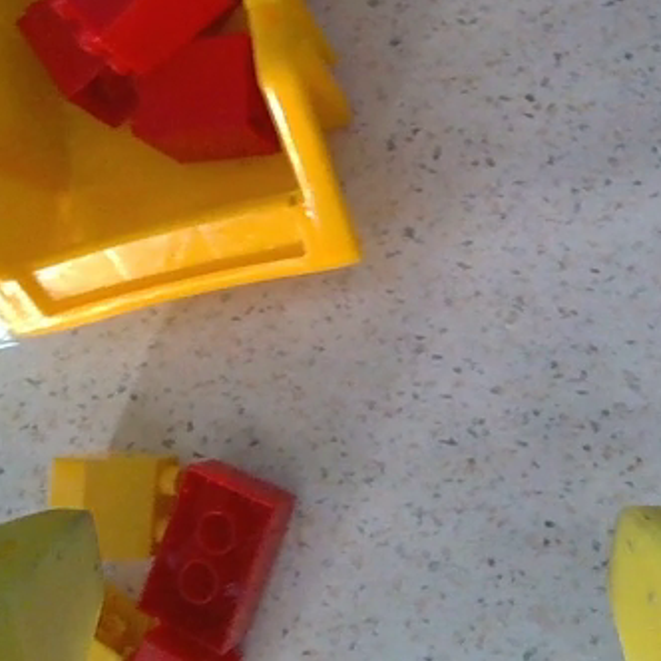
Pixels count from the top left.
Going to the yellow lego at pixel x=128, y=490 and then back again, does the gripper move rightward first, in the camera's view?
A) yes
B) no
B
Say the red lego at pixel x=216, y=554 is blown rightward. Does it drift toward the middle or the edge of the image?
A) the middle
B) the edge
A
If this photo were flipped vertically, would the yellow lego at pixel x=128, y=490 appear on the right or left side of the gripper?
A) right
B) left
B
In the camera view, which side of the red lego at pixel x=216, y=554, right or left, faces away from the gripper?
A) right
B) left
B
